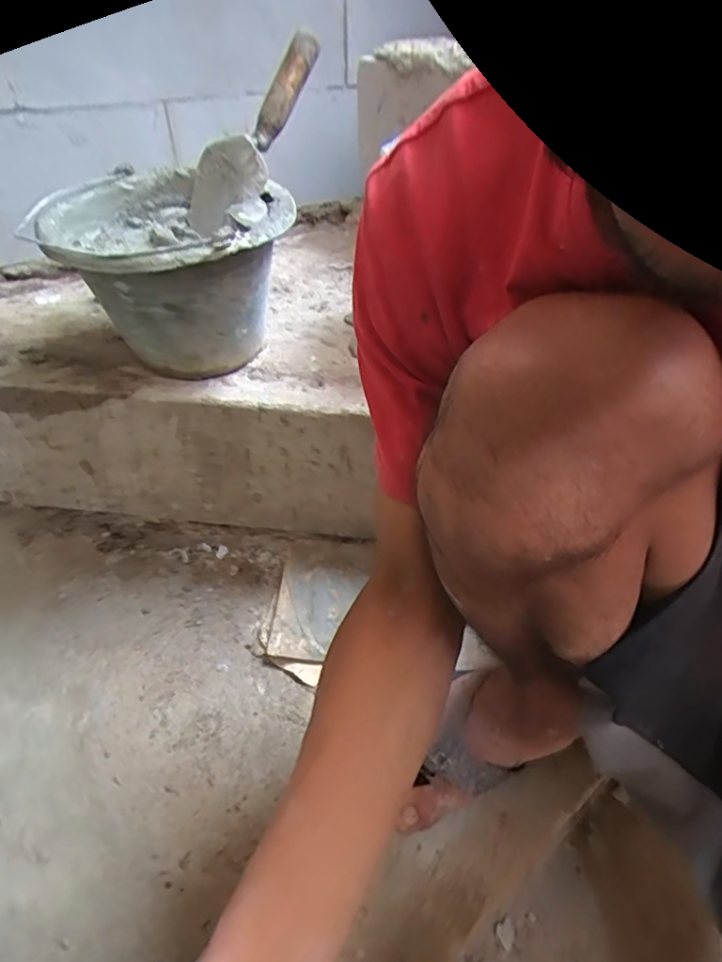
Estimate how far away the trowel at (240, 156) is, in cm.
62.5
